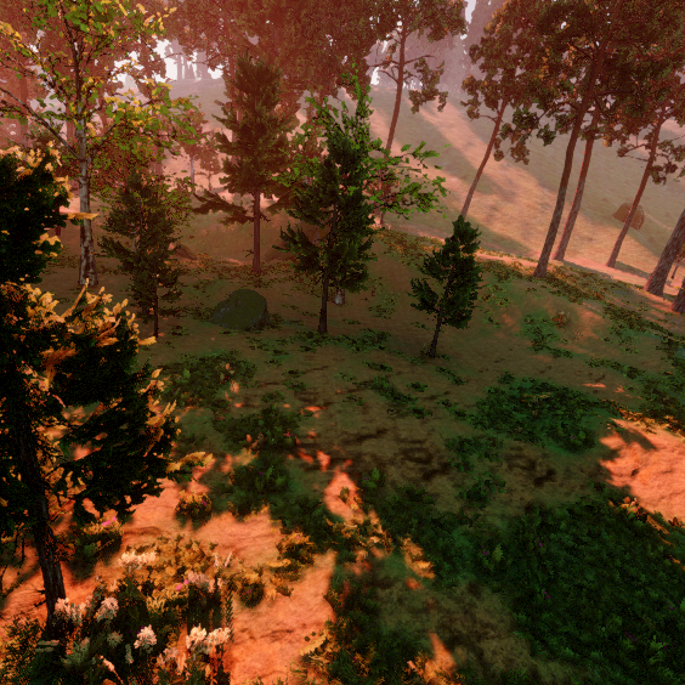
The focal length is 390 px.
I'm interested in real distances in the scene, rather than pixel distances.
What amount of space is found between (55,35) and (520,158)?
47.7 meters

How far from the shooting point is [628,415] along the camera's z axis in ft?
40.9

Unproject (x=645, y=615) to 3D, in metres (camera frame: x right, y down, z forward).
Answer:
(5.28, 4.75, 6.52)

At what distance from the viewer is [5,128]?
73.2 meters

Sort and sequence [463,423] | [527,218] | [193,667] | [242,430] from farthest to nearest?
[527,218], [463,423], [242,430], [193,667]

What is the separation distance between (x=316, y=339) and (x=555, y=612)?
13815 mm

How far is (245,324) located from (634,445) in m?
15.6

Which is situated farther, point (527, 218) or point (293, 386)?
point (527, 218)

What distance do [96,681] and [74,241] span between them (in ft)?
107

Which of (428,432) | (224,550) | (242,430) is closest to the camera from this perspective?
(224,550)

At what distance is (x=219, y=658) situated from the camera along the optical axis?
4.91 meters

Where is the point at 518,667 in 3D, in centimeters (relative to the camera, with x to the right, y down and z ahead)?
(257, 474, 553)

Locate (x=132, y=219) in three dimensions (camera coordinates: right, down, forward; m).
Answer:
(-8.78, -5.18, 16.75)

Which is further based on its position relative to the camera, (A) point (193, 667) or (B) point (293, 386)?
(B) point (293, 386)

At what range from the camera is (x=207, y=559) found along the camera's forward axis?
678 centimetres

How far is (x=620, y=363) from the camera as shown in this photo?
17.4 metres

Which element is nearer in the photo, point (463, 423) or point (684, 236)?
point (463, 423)

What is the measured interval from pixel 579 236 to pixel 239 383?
170 feet

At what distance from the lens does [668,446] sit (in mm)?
10809

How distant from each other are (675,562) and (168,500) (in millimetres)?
10533

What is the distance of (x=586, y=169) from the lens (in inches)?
1362

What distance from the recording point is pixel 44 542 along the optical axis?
16.0ft

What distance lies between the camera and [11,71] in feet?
194
